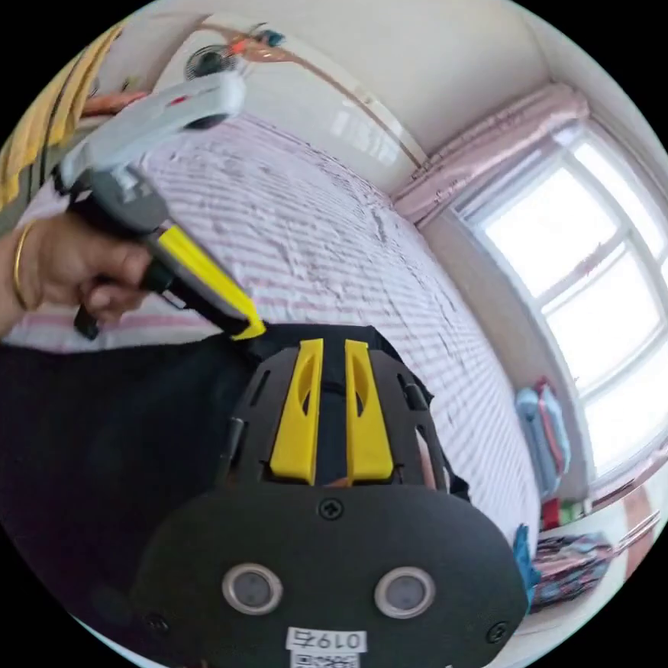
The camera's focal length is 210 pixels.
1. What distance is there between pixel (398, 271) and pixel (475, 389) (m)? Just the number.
0.609
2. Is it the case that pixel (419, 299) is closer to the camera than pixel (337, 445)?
No
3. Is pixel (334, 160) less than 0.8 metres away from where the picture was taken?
No
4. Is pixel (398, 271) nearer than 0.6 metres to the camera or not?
No
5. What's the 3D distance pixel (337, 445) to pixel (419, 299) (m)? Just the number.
0.760
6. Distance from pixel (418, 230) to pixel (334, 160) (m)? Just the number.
1.252
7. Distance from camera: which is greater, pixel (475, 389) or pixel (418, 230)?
pixel (418, 230)
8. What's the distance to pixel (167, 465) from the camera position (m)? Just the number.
0.146
